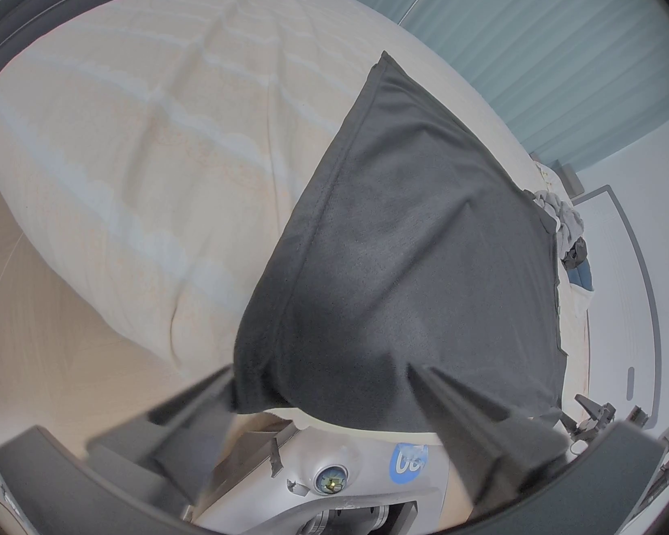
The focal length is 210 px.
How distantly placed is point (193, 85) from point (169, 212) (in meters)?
0.112

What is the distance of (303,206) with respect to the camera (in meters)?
0.113

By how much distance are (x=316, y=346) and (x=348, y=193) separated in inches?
3.68

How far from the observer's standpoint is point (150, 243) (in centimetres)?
7.8

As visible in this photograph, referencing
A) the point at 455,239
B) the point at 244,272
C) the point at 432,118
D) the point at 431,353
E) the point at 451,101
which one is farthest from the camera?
the point at 451,101

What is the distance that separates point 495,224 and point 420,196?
0.151 meters

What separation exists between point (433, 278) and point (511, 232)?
22.3 centimetres

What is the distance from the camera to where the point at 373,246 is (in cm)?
12.8

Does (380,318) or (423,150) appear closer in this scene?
(380,318)

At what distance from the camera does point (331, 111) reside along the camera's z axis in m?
0.155

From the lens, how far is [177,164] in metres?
0.089

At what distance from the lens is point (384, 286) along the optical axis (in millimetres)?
126

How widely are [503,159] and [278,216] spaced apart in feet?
1.979

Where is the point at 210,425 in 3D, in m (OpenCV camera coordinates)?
(-0.048, 0.063, 0.063)

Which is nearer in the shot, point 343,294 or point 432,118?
point 343,294

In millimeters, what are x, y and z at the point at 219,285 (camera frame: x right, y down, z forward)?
(-53, 9, 89)

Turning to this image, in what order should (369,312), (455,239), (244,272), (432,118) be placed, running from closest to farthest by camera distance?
1. (244,272)
2. (369,312)
3. (455,239)
4. (432,118)

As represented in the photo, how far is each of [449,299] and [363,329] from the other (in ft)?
0.294

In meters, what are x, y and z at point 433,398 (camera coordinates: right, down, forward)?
(0.043, 0.057, 0.078)

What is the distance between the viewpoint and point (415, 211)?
153mm

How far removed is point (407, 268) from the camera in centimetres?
13.9

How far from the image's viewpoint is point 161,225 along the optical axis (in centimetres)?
8.1

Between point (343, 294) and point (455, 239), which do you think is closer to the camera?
point (343, 294)
